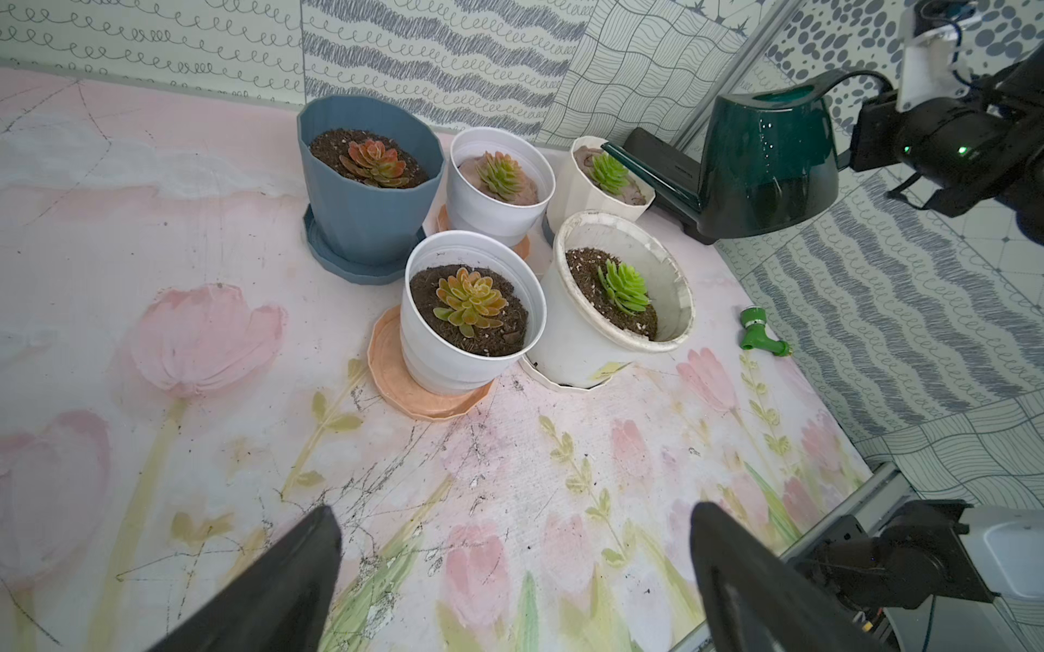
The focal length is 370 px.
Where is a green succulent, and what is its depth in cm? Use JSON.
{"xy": [621, 279], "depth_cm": 39.7}
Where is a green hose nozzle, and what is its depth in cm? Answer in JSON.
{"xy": [752, 318], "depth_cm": 65.5}
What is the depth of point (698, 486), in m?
0.45
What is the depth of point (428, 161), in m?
0.41
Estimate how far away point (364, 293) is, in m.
0.41
